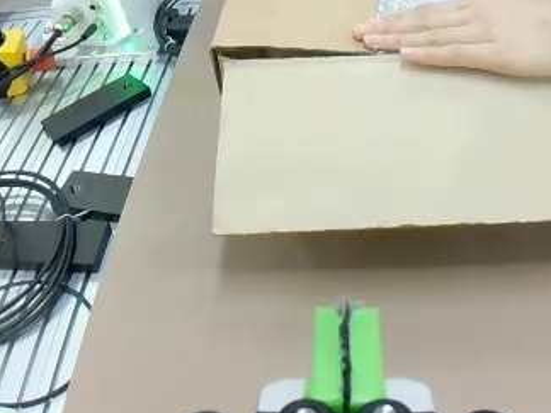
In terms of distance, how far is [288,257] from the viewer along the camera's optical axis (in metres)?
0.415

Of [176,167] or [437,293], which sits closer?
[437,293]

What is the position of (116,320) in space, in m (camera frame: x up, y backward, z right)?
(-0.076, -0.390, -0.106)

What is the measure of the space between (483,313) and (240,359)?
0.507ft

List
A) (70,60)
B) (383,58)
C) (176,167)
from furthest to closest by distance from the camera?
(70,60)
(176,167)
(383,58)

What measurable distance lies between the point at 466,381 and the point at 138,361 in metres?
0.199

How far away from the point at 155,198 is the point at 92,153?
0.326 metres

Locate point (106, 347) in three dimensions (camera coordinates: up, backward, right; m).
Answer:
(-0.091, -0.375, -0.109)

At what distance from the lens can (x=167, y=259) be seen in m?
0.423

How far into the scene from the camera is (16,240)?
2.083 feet

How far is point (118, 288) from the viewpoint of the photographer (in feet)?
1.343

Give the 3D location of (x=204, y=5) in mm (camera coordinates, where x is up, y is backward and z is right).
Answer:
(241, -703, -87)

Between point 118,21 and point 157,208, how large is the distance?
0.554 meters

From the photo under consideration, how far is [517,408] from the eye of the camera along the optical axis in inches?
12.40

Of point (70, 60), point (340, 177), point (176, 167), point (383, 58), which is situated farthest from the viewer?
point (70, 60)

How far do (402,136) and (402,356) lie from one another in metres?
0.134

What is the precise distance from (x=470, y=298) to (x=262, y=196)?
14.8cm

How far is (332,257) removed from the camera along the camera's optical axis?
0.411 meters

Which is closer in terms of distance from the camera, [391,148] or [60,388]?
[391,148]

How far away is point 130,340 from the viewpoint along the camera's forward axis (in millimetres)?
378

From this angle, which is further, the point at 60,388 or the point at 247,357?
the point at 60,388

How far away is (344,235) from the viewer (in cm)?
42.4

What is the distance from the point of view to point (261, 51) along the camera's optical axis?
42.4 cm
